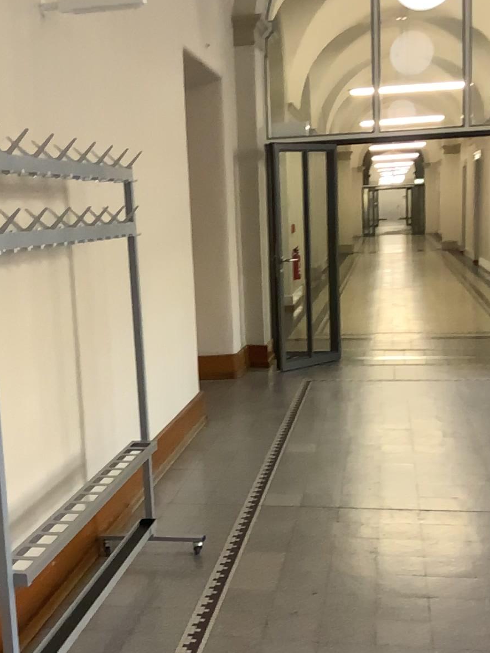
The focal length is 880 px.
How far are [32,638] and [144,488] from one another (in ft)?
4.89

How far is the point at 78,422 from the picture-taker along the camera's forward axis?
12.9ft

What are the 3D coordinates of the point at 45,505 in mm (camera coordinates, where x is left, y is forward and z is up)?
(813, 3557, -728)

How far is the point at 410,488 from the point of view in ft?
15.4

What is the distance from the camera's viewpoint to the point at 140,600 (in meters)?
3.53

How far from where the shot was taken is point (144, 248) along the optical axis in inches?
196

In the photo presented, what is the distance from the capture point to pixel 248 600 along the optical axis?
3.51 m

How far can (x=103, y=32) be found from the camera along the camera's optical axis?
4451 millimetres

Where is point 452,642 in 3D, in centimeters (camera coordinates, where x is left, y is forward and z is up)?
(-73, 311, -111)

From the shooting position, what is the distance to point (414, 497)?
4.58 metres

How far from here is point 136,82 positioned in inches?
190

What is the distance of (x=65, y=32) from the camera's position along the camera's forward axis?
3.97m

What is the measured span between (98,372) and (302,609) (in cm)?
149

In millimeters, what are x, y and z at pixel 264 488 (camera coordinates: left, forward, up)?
(-108, 4770, -879)
